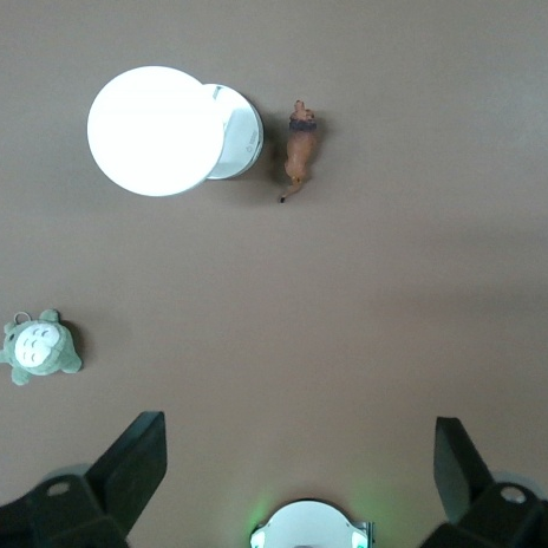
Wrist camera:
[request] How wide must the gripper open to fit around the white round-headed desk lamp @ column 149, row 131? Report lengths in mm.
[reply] Approx. 107 mm
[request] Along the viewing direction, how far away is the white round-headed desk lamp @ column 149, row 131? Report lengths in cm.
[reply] Approx. 39.6 cm
